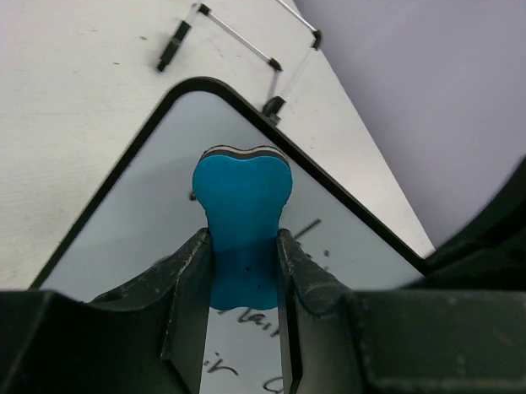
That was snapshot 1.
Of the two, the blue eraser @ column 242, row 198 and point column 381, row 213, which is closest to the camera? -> The blue eraser @ column 242, row 198.
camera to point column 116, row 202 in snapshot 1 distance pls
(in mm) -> 165 mm.
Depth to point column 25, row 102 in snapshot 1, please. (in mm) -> 279 mm.
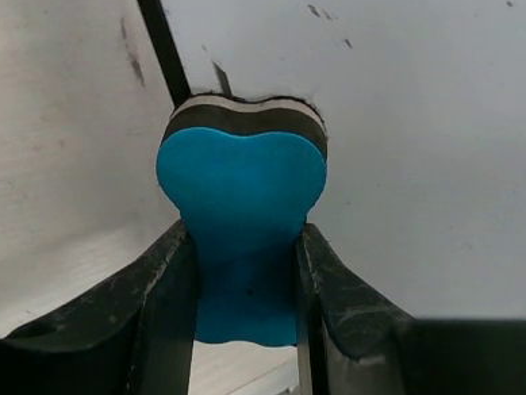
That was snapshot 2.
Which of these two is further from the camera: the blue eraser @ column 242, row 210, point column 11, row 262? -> Point column 11, row 262.
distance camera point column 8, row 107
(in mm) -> 190 mm.
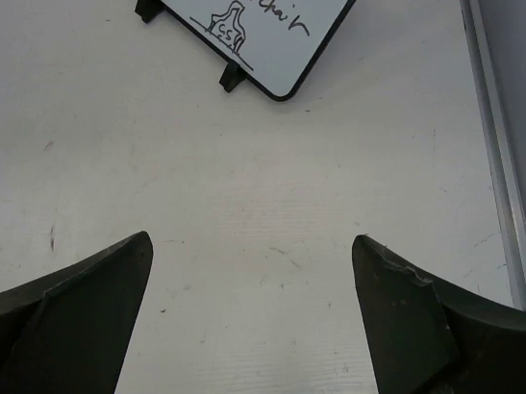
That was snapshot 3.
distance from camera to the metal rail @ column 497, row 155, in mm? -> 408 mm.
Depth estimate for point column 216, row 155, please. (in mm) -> 424 mm.
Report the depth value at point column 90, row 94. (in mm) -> 455 mm.
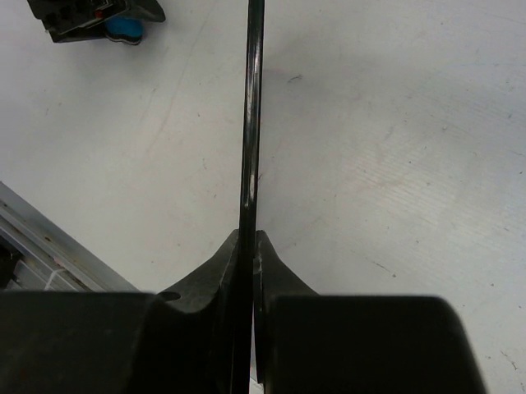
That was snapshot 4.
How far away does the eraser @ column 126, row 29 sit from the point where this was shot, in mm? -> 345 mm.
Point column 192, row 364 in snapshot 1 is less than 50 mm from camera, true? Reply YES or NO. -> NO.
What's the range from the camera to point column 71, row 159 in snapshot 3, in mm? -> 437 mm.
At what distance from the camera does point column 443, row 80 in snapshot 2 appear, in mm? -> 136 mm.
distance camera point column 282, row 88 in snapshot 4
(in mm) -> 315 mm.
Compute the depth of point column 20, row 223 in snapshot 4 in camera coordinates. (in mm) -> 416 mm.
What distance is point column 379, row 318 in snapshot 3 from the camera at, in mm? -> 116 mm.
